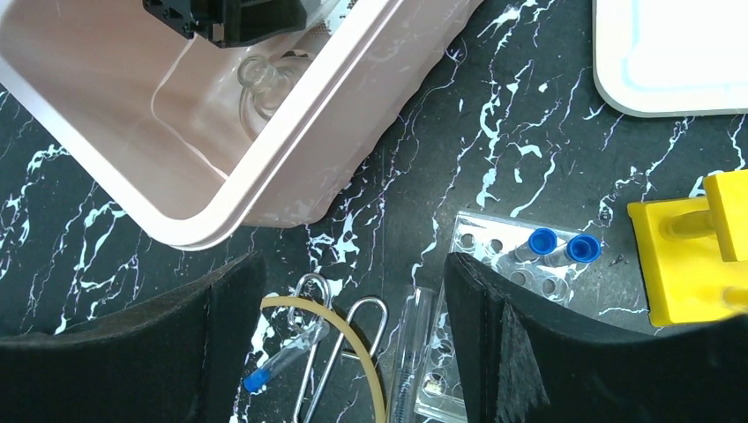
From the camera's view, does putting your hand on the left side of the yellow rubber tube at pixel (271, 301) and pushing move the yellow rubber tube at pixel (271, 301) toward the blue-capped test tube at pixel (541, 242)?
yes
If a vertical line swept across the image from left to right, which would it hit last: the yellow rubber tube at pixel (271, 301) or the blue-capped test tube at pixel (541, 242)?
the blue-capped test tube
